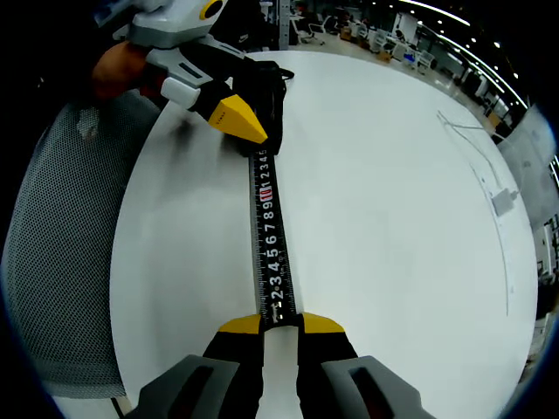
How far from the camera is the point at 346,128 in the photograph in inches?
8.01

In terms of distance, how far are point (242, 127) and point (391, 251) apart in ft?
0.558

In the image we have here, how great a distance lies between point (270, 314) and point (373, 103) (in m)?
0.335

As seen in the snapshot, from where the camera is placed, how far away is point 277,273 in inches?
4.61

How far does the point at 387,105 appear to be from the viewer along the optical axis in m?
0.243

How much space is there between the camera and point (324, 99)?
9.00 inches

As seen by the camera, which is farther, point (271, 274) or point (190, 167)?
point (190, 167)

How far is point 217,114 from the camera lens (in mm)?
126

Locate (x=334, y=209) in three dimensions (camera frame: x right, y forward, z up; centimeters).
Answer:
(4.7, 16.0, 1.1)

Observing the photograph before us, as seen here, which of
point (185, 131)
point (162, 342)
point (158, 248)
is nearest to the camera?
point (162, 342)

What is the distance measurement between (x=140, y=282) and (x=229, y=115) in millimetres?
168

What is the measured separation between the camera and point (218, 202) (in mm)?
161

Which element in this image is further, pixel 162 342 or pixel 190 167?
pixel 190 167

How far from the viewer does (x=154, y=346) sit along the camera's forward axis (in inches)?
4.18

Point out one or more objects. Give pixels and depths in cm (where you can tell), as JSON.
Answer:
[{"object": "mesh chair", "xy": [61, 219]}, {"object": "blade", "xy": [266, 236], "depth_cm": 12.7}, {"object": "case", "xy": [266, 97], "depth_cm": 13.9}]

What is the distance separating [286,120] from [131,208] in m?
0.212

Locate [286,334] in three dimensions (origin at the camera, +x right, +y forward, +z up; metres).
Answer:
(0.004, 0.120, -0.084)

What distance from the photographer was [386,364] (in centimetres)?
10.7
